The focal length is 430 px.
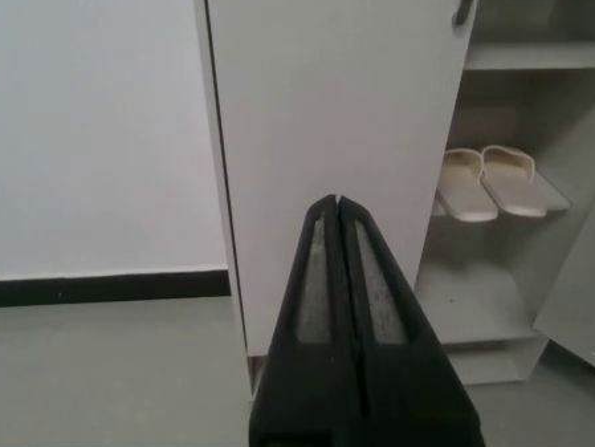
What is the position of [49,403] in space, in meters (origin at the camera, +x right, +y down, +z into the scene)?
(-0.456, 0.332, 0.799)

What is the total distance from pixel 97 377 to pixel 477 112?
87.1 centimetres

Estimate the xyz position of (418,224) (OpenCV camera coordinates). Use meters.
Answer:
(0.155, 0.001, 0.560)

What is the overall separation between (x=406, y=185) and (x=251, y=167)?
186mm

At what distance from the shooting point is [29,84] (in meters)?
0.698

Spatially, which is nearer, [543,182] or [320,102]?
[320,102]

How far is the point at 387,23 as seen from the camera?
40.9cm

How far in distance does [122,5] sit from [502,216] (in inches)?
29.86

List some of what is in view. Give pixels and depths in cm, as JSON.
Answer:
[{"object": "cream slippers", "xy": [500, 182], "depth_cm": 67.9}]

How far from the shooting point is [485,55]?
0.529 meters

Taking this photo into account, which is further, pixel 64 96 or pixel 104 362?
pixel 104 362

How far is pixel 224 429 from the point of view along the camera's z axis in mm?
764

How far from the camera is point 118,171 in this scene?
795mm

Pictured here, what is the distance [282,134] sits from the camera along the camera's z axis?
463 millimetres

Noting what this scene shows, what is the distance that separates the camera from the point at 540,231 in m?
0.743

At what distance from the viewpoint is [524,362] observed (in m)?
0.817

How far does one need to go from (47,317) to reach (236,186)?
695mm

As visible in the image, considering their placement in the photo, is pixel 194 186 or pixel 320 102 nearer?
pixel 320 102
